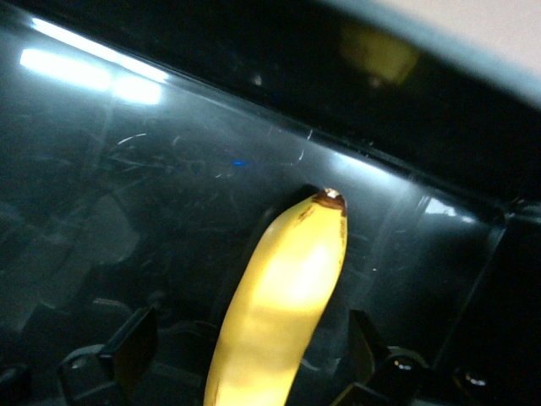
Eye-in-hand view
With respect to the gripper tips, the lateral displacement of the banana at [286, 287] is 15 millimeters right.
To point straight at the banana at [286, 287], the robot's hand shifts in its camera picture up.
